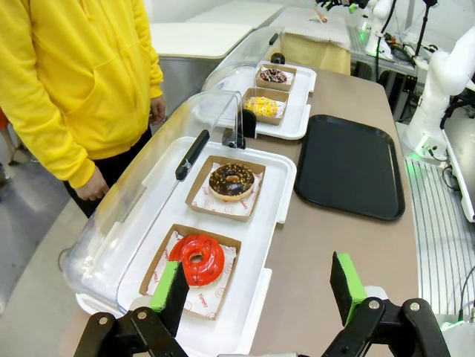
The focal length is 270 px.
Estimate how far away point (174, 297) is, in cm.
12.4
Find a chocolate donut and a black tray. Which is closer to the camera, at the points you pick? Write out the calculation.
Chocolate donut: pixel (231, 182), depth ≈ 54.3 cm
Black tray: pixel (349, 169), depth ≈ 62.1 cm
Comparison: 54.3 < 62.1
Closer: chocolate donut
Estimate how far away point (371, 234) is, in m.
0.502
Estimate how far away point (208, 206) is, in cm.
53.3
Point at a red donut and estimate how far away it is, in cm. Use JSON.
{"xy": [203, 271], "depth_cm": 40.8}
